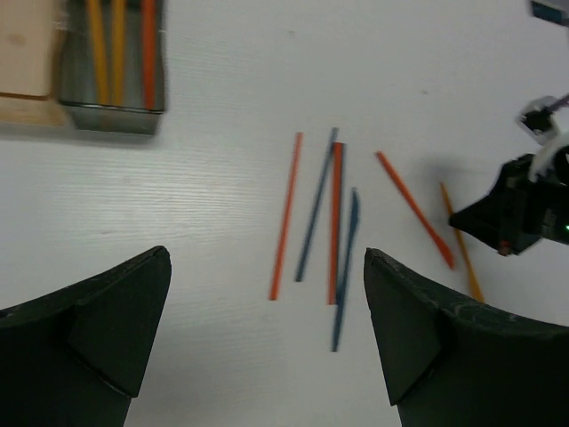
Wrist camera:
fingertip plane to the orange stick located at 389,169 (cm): 24.5
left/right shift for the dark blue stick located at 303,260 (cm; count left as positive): -3.3
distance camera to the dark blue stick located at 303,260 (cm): 38.2
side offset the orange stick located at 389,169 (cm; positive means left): -14.5
